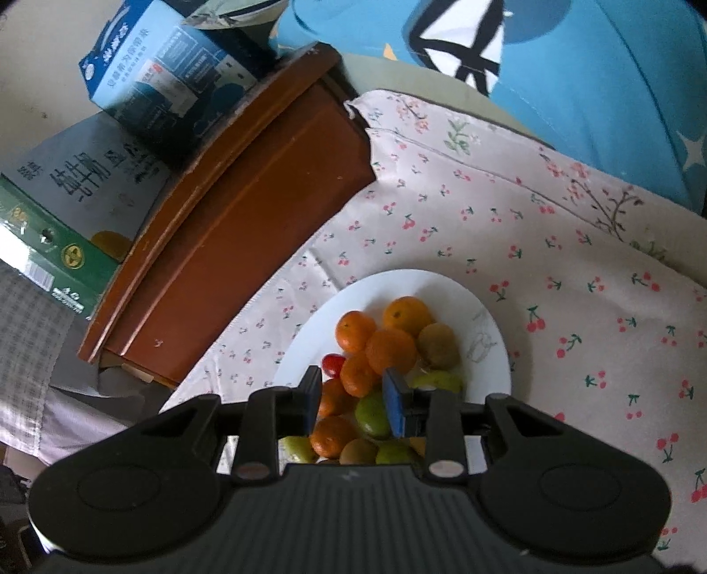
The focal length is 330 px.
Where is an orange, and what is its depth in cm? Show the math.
Position in the image: (354, 327)
Edges: (342, 348), (364, 313)
Size in pixels = sqrt((364 - 342)^2 + (348 - 313)^2) = 41 px
Physical size ≈ 3.1 cm
Depth = focal length * physical size / size in pixels = 330 * 3.1 / 41 = 25.0 cm
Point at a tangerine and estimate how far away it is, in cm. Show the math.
Position in the image: (389, 347)
Edges: (365, 352), (416, 352)
Size in pixels = 416 - 365 = 51 px
Physical size ≈ 3.2 cm
Depth = focal length * physical size / size in pixels = 330 * 3.2 / 51 = 20.7 cm
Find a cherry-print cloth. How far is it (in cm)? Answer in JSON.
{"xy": [573, 256], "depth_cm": 17.2}
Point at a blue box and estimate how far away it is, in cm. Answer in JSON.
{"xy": [163, 76], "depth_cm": 36.2}
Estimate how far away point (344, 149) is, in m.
0.334
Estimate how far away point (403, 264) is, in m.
0.280
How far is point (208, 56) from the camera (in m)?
0.351
